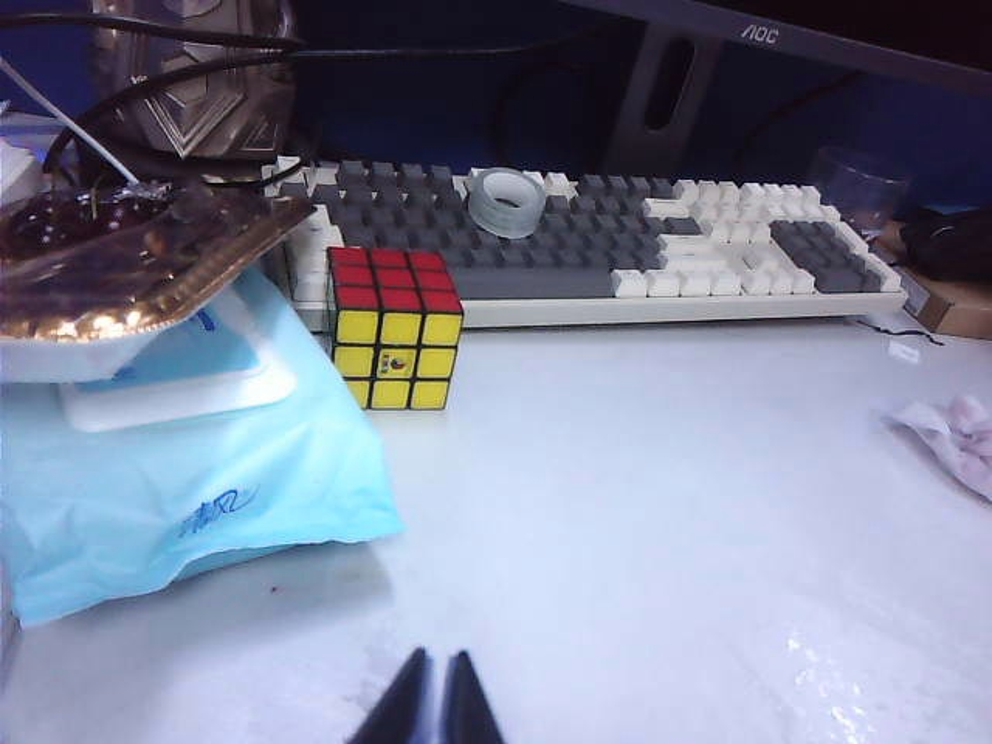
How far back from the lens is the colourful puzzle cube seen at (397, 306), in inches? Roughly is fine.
12 inches.

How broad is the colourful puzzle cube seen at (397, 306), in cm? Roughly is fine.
5 centimeters.

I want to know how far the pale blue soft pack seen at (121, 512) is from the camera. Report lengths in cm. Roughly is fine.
21 centimeters.

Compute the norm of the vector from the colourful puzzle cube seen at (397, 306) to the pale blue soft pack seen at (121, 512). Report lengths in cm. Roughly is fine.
13 centimeters.

